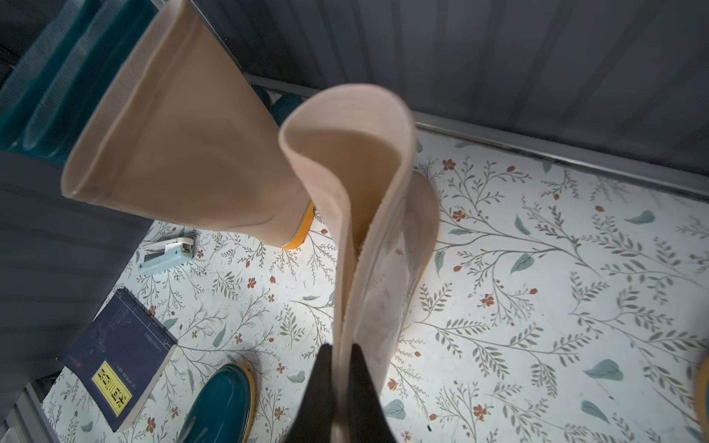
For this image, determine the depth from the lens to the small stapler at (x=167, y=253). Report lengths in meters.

about 0.443 m

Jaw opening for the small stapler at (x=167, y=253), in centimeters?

about 4.9 cm

